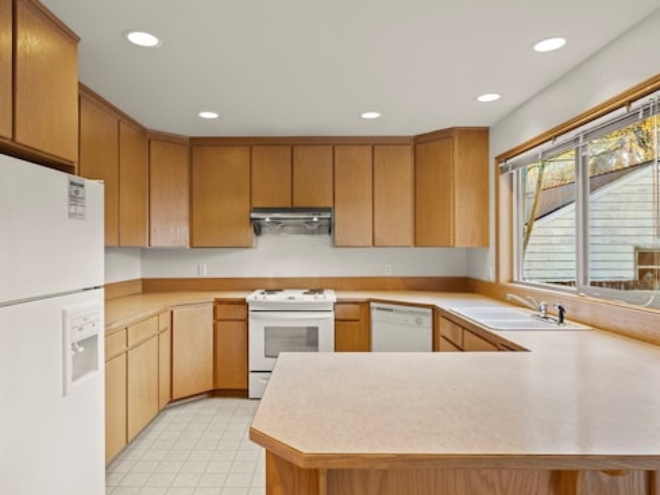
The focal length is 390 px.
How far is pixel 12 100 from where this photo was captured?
139 centimetres

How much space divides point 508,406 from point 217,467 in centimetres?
187

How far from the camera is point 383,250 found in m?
3.89

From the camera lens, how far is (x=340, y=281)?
3.86 metres

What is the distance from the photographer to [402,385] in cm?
123

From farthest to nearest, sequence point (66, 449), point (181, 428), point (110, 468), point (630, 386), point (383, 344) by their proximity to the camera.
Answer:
1. point (383, 344)
2. point (181, 428)
3. point (110, 468)
4. point (66, 449)
5. point (630, 386)

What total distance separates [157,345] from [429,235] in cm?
239

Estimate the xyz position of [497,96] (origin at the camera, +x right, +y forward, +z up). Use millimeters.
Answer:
(1087, 2609, 986)

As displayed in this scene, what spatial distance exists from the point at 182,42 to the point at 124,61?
41 centimetres

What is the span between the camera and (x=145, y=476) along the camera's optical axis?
215 cm

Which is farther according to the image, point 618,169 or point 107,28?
point 618,169

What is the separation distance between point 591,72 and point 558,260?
45.4 inches

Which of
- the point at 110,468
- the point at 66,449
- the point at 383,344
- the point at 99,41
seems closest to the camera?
the point at 66,449

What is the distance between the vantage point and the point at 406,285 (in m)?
3.87

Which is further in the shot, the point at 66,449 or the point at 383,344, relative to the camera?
the point at 383,344

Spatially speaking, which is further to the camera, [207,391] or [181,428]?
[207,391]

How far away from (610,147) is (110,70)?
2.75m

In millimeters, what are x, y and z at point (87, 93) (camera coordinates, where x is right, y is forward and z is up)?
(-1533, 2380, 968)

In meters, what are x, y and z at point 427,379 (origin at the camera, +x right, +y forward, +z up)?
(0.31, 1.28, -0.43)

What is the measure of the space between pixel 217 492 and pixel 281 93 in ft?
7.75

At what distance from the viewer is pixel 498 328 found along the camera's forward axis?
6.81ft

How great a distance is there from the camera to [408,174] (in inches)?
140

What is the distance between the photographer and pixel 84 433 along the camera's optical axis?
5.25ft
